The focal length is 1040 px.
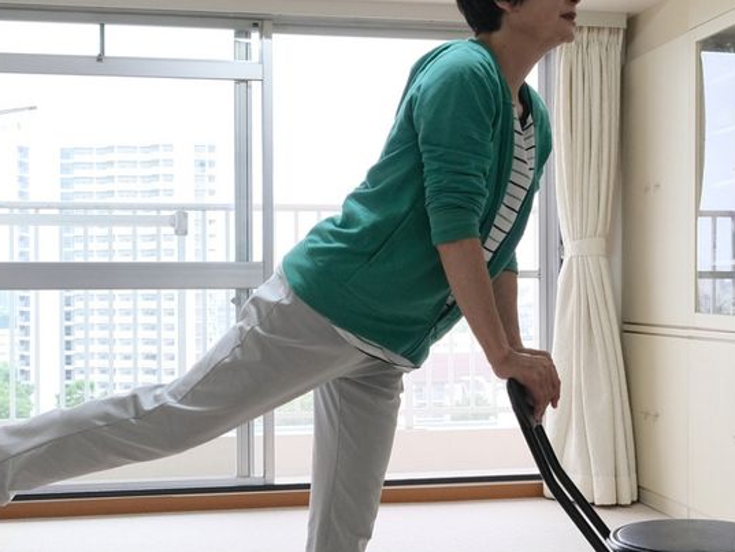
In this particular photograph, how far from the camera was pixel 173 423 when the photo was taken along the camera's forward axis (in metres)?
1.73

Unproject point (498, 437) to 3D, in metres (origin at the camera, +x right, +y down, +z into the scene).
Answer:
(0.74, 0.91, 5.80)

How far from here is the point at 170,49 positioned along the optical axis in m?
4.49

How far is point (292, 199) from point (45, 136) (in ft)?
4.65

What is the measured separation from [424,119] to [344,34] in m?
3.04

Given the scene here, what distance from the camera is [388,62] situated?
518 centimetres

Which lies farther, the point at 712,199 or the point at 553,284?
the point at 553,284

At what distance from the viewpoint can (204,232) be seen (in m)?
4.50

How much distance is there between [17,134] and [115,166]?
16.8 inches

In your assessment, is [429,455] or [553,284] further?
[429,455]

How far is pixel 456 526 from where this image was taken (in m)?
4.06

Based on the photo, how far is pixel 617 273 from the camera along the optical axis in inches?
185

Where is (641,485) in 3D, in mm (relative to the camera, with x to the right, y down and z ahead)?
(1203, 923, 4533)

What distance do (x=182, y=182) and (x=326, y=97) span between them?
100 cm

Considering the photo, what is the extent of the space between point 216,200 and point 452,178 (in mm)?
2941

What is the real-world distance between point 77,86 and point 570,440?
8.61 feet

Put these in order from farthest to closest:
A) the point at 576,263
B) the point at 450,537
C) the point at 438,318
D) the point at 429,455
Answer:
the point at 429,455
the point at 576,263
the point at 450,537
the point at 438,318

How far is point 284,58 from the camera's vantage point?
4798mm

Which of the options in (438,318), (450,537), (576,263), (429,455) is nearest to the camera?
(438,318)

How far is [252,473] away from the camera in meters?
4.54

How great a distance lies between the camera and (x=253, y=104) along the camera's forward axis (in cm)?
454

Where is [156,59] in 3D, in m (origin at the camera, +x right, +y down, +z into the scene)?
(-0.90, -0.92, 4.43)

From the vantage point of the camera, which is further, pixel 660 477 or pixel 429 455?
pixel 429 455
